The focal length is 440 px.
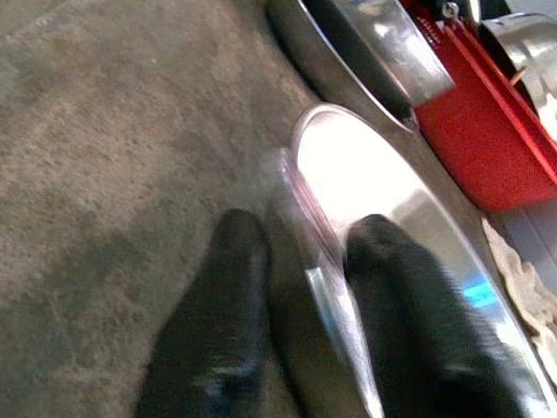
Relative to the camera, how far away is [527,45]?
475mm

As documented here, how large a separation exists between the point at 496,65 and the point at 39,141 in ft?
1.579

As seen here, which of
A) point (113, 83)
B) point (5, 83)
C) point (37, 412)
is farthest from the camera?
point (113, 83)

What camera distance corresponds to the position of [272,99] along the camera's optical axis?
217 millimetres

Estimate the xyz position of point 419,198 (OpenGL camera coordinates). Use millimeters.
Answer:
(79, 6, -245)

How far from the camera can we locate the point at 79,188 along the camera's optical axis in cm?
10.3

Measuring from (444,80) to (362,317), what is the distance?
233mm

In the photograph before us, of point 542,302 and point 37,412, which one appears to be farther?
point 542,302

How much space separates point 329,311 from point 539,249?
0.601 meters

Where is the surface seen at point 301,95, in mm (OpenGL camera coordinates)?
(13, 66, -251)

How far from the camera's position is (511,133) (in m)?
0.462

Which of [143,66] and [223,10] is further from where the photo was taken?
[223,10]

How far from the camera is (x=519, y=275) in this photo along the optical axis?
485 mm

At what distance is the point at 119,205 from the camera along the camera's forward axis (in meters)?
0.110

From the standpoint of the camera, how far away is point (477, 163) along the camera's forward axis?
19.68 inches

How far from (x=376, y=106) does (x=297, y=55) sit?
0.190 ft

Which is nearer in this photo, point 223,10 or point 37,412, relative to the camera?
point 37,412

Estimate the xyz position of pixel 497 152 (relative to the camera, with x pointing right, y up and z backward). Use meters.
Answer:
(0.242, 0.063, -0.481)

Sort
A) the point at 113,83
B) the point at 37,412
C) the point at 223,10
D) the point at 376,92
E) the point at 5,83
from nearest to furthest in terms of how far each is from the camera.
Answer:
1. the point at 37,412
2. the point at 5,83
3. the point at 113,83
4. the point at 223,10
5. the point at 376,92

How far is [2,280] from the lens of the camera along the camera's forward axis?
0.265ft

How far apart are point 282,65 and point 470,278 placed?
161mm

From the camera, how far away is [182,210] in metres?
0.127

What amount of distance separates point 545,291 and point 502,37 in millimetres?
293
